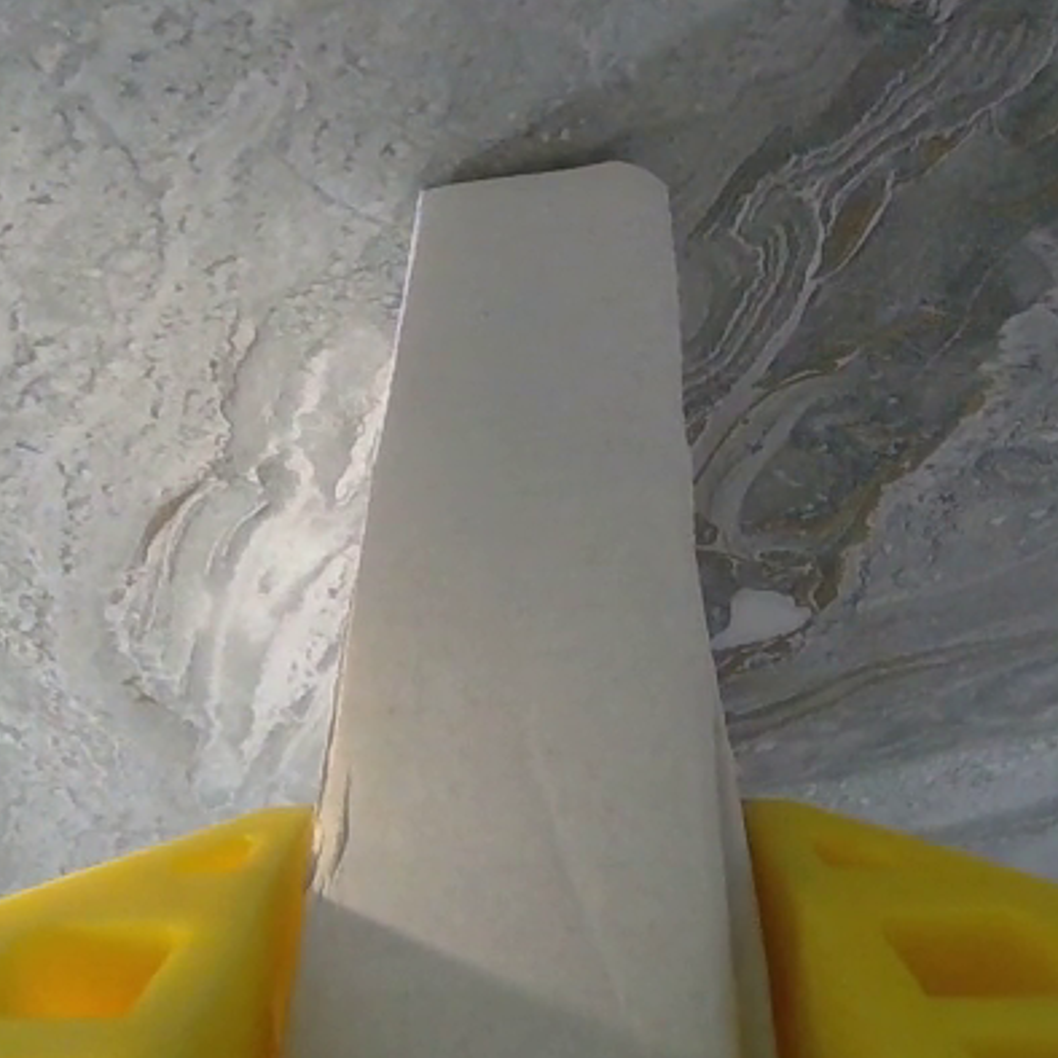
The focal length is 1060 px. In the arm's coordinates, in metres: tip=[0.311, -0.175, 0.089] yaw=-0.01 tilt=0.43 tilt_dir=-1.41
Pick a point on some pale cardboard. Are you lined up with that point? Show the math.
Pale cardboard: at (538, 675)
Going straight down, the gripper lands at: (477, 291)
Error right in the picture ≈ 0.003 m
Error up in the picture ≈ 0.018 m (measured parallel to the ground, though from here the point appears below the landing spot)
Picture right, in the arm's axes = (cos(yaw), sin(yaw)) = (cos(-0.01), sin(-0.01)) = (1.000, -0.010)
Picture up, in the arm's axes = (-sin(yaw), cos(yaw)) = (0.010, 1.000)
Move = error right × picture right + error up × picture up = 0.003 × (1.000, -0.010) + 0.018 × (0.010, 1.000) = (0.003, 0.018) m
Target = tip + move = (0.311, -0.175) + (0.003, 0.018) = (0.314, -0.157) m
Distance to move = √(0.003² + 0.018²) = 0.018 m
Lined up (within 0.02 m)? 0.018 < 0.02, so yes
